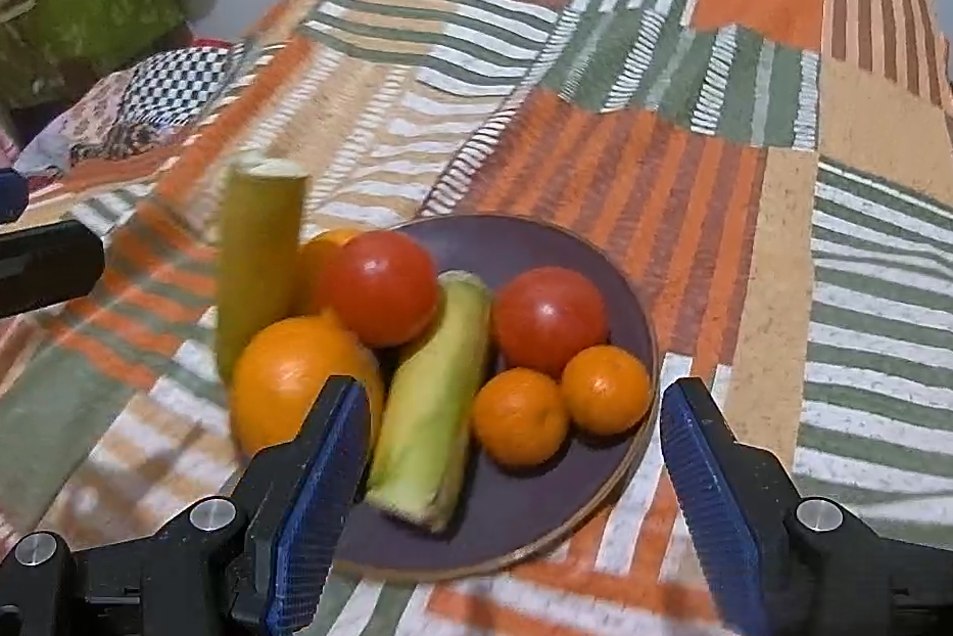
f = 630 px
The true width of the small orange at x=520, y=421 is 3.5 cm.
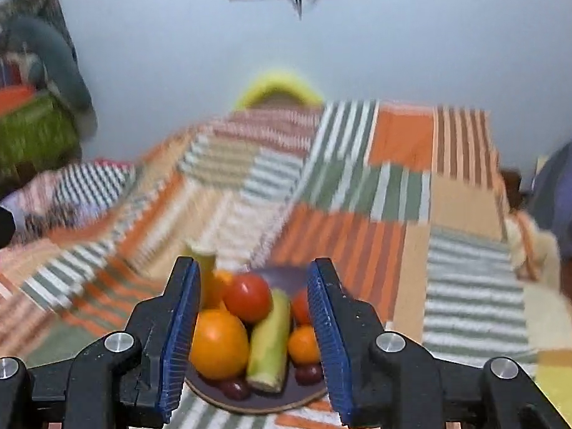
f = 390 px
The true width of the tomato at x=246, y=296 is 4.8 cm.
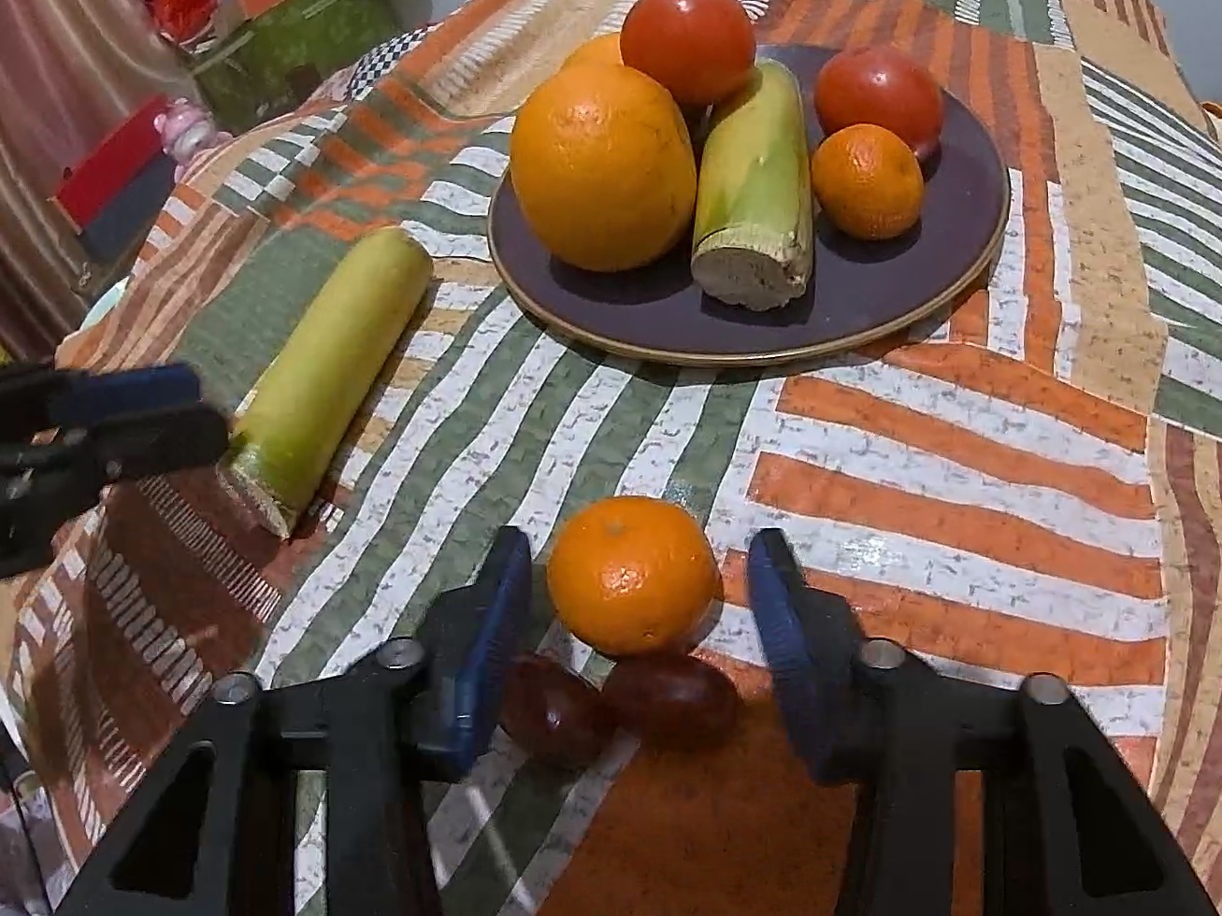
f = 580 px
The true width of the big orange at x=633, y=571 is 3.3 cm.
